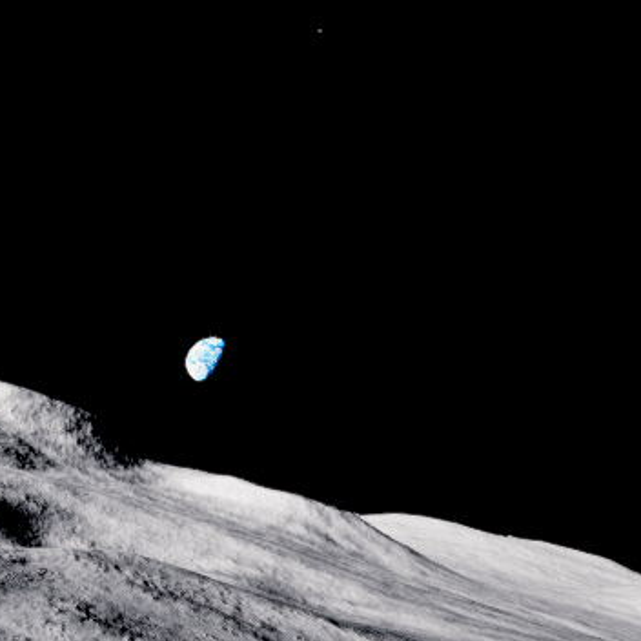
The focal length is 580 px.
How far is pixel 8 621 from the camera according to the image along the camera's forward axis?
27.3m

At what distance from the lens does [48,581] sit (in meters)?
41.6

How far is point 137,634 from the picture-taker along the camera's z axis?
1267 inches

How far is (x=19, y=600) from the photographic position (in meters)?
33.7

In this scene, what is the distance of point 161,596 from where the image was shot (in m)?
48.3

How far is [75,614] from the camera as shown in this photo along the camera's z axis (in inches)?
1316

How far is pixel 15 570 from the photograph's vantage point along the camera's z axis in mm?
42097

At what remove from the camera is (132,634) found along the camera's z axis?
31.8 meters

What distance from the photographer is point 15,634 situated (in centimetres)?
2537
